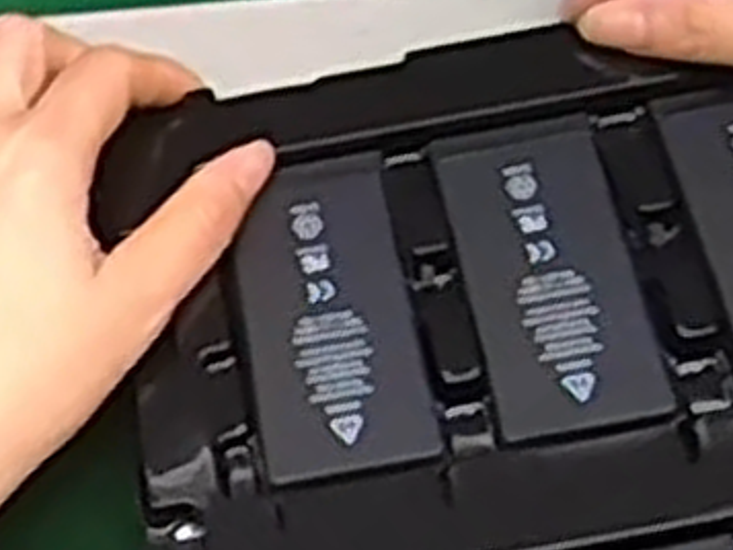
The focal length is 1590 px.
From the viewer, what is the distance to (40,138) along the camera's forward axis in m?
0.377

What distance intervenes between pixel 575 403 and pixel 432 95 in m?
0.095

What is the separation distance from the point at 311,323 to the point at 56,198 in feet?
0.235

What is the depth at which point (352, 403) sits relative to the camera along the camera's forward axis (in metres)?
0.389

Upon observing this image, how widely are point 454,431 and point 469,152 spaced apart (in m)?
0.079

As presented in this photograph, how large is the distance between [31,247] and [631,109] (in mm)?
164

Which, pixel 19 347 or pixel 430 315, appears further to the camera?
pixel 430 315

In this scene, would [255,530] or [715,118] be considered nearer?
[255,530]

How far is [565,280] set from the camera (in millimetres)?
402

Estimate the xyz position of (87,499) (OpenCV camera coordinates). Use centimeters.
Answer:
(-6.6, 5.3, 37.5)

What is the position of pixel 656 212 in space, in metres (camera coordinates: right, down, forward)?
(0.074, -0.016, 0.411)

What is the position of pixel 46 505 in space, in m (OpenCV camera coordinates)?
(-0.076, 0.055, 0.374)

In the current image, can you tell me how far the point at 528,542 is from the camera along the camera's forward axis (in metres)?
0.374

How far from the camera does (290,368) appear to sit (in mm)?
394

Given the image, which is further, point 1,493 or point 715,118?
point 715,118

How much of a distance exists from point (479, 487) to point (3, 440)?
0.112 meters

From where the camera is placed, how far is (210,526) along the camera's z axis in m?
0.375

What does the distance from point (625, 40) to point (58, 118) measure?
0.493 feet

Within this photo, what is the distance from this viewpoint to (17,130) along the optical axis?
37.7cm

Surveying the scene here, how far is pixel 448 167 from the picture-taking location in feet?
1.375

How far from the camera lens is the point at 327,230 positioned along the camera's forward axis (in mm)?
410
